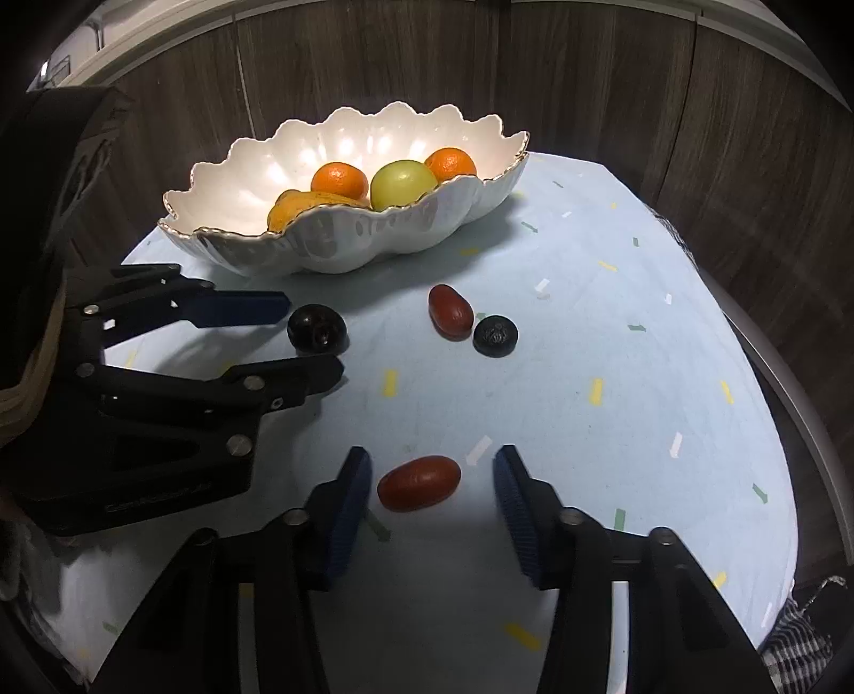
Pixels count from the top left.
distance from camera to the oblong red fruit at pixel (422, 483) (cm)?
Roughly 10.9cm.

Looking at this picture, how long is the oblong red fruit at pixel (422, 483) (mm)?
Roughly 31mm.

